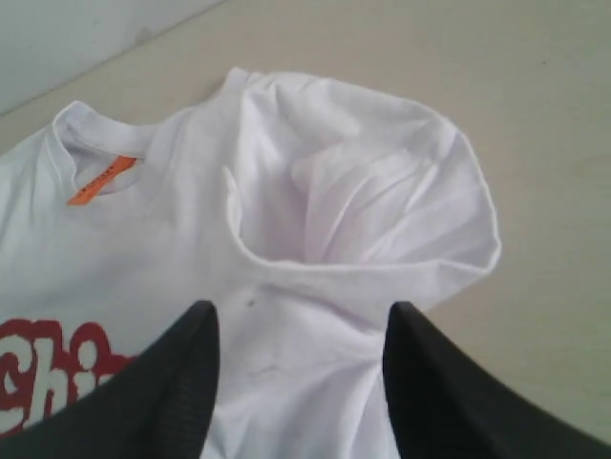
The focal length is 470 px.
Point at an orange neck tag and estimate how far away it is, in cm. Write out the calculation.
Location: (100, 180)
Edges: (71, 205), (130, 157)
Apparent size = √((130 - 71)² + (205 - 157)²) = 76 px
Physical size ≈ 5.1 cm
Distance from the camera = focal length · physical size / apparent size = 470 · 5.1 / 76 = 31.5 cm
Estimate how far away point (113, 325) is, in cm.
30.4
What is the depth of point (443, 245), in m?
0.200
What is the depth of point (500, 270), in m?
0.190
